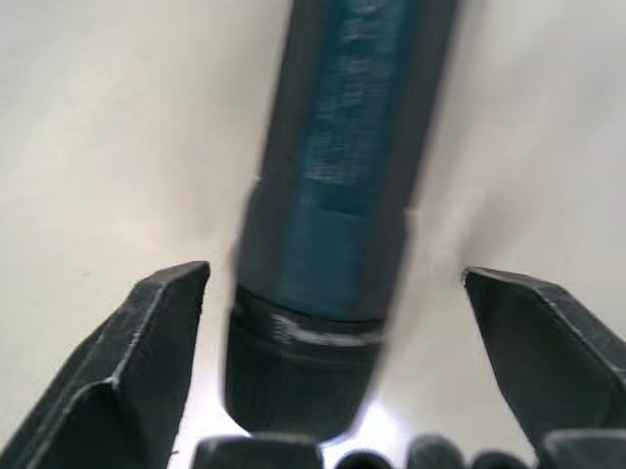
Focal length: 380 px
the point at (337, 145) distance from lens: 7 centimeters
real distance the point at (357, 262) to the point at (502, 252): 5 centimeters
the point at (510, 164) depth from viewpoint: 10 centimeters
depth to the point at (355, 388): 9 centimeters
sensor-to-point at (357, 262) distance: 8 centimeters
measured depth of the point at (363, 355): 9 centimeters
